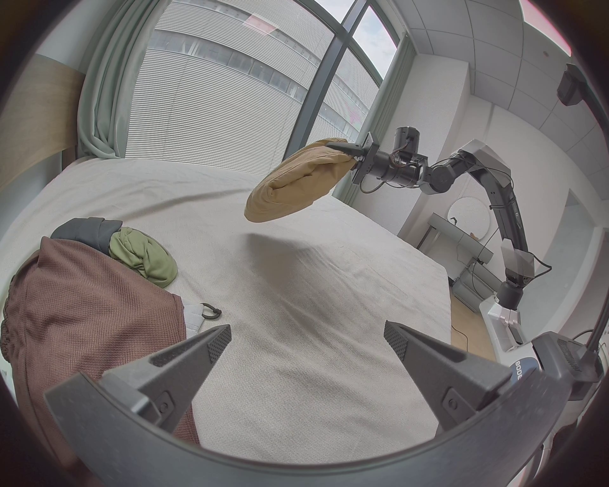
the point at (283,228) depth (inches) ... 20.2
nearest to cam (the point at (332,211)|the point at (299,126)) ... point at (332,211)
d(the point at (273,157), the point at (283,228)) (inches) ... 44.8
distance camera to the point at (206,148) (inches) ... 37.2
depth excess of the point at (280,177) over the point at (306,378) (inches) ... 3.5
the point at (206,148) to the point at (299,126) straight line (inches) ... 32.2
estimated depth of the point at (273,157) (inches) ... 53.4
